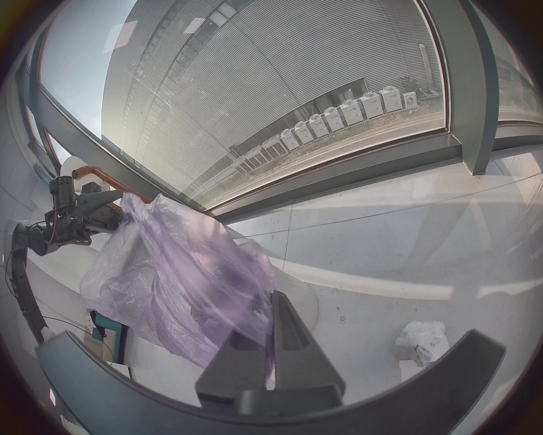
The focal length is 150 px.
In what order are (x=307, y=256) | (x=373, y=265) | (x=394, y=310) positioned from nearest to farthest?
(x=394, y=310) → (x=373, y=265) → (x=307, y=256)

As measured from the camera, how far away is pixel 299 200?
0.563 m

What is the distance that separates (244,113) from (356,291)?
58.5 cm

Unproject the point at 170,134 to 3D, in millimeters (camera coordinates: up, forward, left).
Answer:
(343, 487, 414)

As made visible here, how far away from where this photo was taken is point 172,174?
713mm

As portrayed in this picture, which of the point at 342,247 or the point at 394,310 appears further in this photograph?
the point at 342,247

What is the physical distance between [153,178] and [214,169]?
49.8 centimetres

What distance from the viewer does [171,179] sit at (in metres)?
0.760

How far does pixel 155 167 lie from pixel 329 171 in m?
0.885

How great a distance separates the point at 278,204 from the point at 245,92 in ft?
1.410

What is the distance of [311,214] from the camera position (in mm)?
496

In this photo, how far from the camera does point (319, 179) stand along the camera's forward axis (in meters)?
0.485

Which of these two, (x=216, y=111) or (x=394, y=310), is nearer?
(x=394, y=310)

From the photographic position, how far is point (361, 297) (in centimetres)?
28.3

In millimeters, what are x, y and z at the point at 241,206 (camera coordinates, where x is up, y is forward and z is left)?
(56, 719, 142)

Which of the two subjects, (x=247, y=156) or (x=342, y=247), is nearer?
(x=342, y=247)

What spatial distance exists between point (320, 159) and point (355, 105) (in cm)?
21.8

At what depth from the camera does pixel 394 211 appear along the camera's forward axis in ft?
1.052

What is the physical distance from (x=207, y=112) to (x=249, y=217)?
478 millimetres

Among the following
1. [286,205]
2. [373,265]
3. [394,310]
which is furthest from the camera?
[286,205]

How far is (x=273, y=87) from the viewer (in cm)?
31.7

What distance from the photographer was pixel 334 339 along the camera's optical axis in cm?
26.8

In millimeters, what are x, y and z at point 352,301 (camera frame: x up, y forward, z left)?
(-196, 292, -195)
